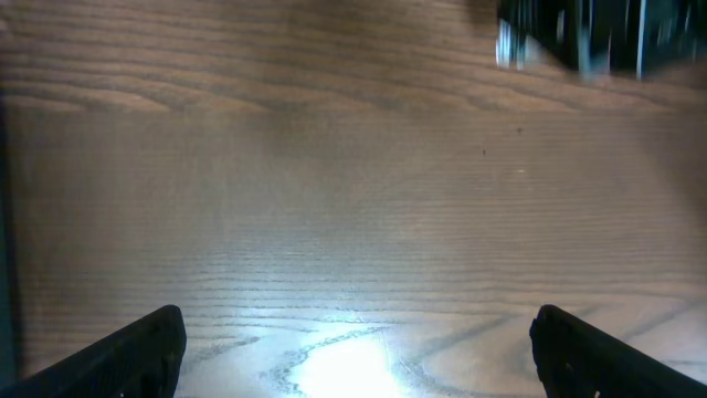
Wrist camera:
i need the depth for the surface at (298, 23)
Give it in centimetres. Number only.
28.7
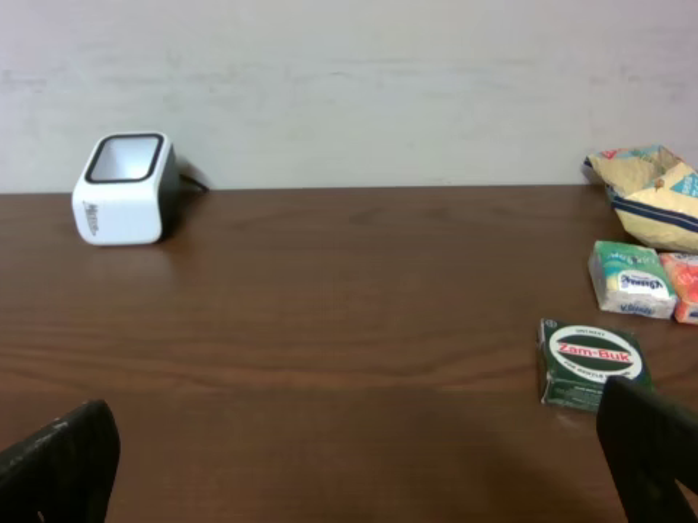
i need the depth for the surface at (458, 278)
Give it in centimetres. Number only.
43.7
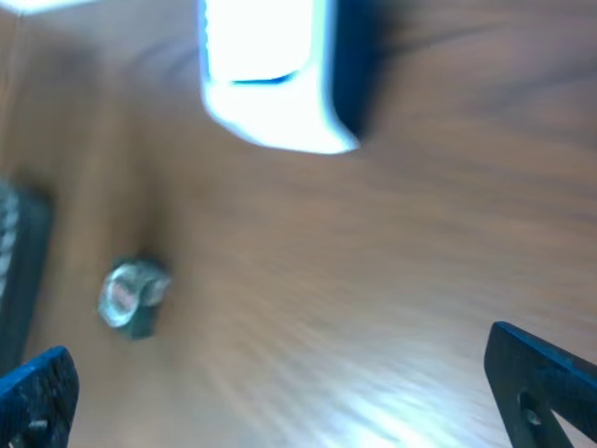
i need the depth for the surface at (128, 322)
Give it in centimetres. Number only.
36.0
